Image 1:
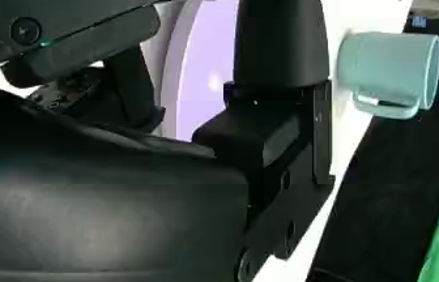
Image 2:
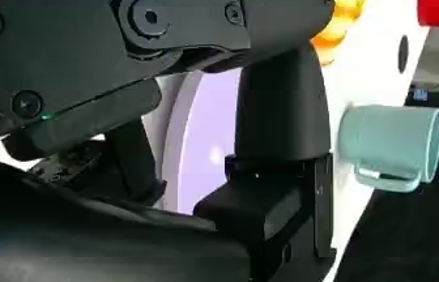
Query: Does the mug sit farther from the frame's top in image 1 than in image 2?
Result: No
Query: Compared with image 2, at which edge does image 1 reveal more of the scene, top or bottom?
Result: Bottom
